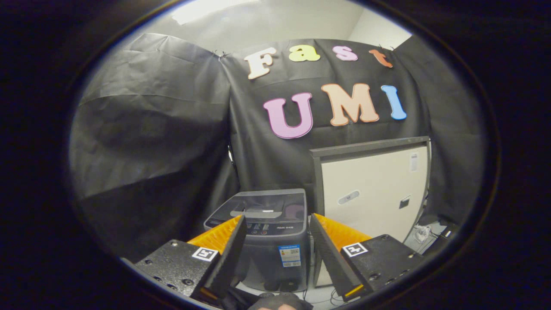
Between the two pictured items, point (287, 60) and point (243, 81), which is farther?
point (243, 81)

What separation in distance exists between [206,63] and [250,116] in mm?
314

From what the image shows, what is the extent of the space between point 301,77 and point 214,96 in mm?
284

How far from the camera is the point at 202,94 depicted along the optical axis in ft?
1.18

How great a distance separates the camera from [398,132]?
313 millimetres

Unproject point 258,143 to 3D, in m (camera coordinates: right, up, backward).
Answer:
(-0.064, 0.060, -0.427)

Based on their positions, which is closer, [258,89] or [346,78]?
[346,78]

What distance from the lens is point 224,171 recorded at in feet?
1.37

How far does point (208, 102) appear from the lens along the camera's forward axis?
37.9 centimetres

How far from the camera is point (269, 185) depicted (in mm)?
425

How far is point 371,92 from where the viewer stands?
12.06 inches

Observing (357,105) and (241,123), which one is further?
(241,123)

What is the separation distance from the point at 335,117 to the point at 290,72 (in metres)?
0.21

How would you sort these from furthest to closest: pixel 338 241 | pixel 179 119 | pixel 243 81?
pixel 243 81 → pixel 179 119 → pixel 338 241

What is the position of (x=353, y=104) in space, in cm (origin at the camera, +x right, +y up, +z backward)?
(21.0, 18.1, -33.0)

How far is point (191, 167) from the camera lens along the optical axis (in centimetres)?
35.3

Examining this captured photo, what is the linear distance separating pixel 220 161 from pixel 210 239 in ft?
1.19

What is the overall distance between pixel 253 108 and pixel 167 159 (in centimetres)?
30.8

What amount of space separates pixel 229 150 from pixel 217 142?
0.158ft

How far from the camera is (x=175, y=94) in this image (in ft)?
0.92

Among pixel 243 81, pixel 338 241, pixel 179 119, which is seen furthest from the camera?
pixel 243 81

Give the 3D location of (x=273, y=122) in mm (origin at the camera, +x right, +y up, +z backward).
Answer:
(-15, 130, -405)

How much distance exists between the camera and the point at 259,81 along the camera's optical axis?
1.261 ft
